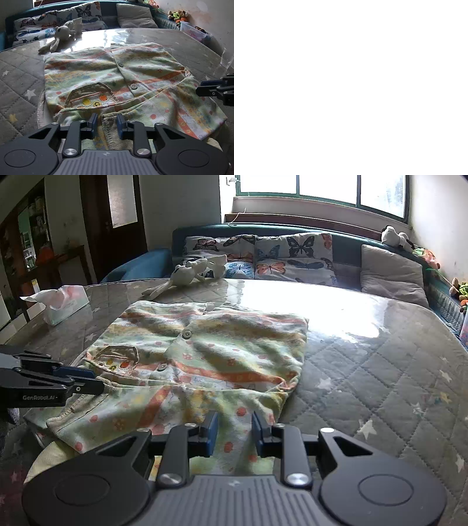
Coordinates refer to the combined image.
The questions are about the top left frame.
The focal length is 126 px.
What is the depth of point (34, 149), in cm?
5.3
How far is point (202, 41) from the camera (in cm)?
111.8
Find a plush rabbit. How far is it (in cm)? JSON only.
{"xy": [62, 35], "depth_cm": 36.7}
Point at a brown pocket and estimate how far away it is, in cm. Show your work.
Location: (89, 95)
Edges: (65, 102), (112, 92)
Size in pixels = √((112 − 65)² + (102 − 92)²) = 48 px
Actual size ≈ 8.4 cm
Distance from the camera = focal length × actual size ÷ size in pixels = 126 × 8.4 ÷ 48 = 22.1 cm
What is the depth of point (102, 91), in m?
0.220
